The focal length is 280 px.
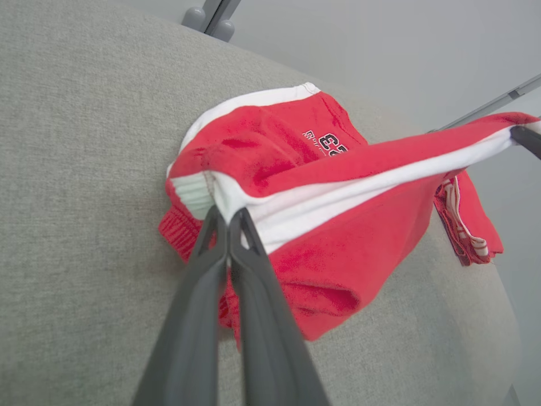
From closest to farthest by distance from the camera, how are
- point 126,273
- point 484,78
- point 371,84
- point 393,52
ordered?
point 126,273, point 393,52, point 371,84, point 484,78

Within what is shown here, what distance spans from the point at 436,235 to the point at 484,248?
0.219 feet

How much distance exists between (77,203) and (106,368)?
0.284 feet

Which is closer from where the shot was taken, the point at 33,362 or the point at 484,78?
the point at 33,362

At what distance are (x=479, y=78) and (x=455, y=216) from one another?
0.790 metres

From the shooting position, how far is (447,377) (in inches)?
11.81

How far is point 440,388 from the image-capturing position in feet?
0.939

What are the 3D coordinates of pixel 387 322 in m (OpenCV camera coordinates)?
(0.103, 0.107, 0.265)

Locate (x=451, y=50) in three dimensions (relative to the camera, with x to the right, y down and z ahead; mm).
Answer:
(497, -420, 804)

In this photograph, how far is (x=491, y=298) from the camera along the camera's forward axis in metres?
0.443

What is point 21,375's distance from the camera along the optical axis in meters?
0.105

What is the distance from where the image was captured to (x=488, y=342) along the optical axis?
0.388 metres

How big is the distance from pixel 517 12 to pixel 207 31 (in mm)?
778

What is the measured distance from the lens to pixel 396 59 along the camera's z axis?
78.7 centimetres

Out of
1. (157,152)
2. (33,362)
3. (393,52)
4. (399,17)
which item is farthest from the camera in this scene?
(393,52)

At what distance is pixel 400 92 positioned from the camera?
36.68 inches

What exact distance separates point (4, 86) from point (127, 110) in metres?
0.072

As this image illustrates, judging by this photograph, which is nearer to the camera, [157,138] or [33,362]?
[33,362]

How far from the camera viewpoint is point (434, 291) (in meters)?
0.338

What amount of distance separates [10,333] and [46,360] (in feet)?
0.065

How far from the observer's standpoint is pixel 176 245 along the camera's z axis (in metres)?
0.161

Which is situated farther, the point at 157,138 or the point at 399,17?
the point at 399,17

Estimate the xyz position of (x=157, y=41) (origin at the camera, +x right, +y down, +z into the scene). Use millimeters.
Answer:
(-105, -151, 244)
